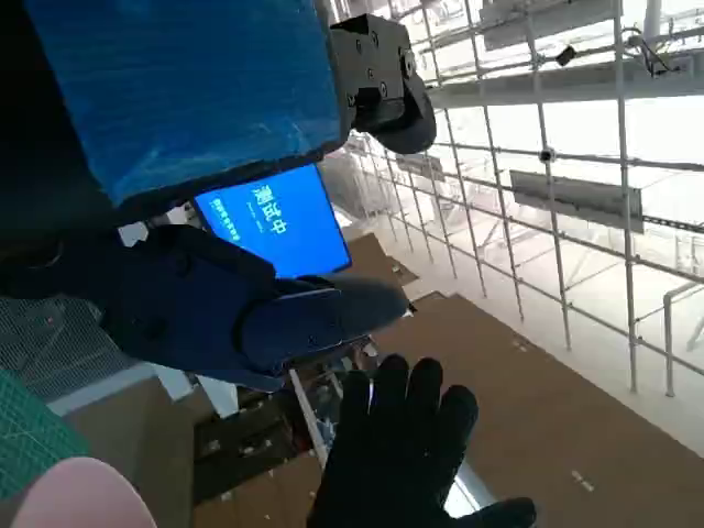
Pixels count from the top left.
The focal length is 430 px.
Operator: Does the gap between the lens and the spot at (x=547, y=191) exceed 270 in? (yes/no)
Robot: No.
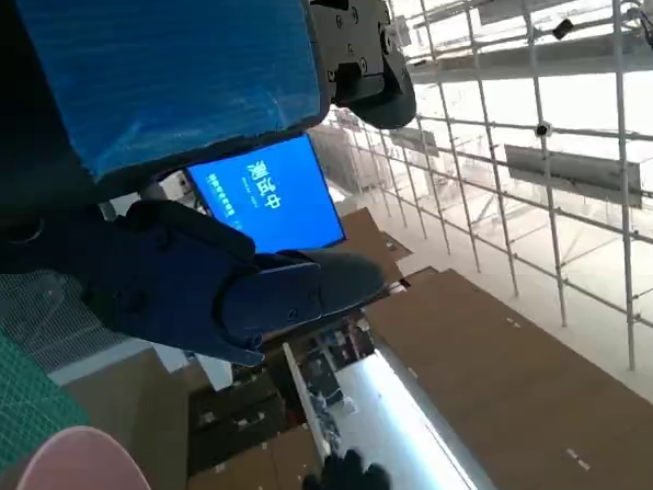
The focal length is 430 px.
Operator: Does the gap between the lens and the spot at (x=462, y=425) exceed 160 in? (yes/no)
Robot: No.
